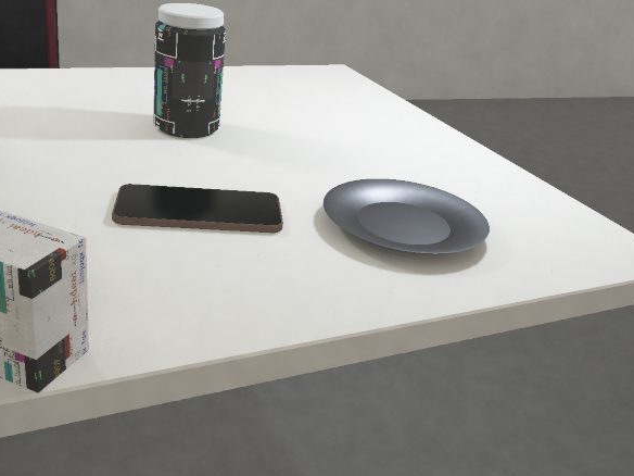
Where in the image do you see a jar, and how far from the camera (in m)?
(188, 70), 0.830 m

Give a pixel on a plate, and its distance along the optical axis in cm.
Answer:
[406,215], 74.5 cm

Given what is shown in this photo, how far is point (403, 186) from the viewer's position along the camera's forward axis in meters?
0.79

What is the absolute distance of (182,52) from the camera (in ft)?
2.69

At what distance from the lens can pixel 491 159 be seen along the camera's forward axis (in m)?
0.94

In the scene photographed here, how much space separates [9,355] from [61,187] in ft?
0.99

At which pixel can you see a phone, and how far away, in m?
(198, 209), 0.690 m

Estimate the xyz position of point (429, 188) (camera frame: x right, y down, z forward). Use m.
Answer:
(0.121, -0.053, 0.789)

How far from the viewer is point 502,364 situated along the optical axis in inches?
84.01

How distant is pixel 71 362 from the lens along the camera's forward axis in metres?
0.48

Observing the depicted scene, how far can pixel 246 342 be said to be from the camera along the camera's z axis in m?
0.53

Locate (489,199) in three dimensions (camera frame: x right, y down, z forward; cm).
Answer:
(19.2, -4.3, 81.9)

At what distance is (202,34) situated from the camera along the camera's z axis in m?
0.82

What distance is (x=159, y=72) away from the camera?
84.5 cm

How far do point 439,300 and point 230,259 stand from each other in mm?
181
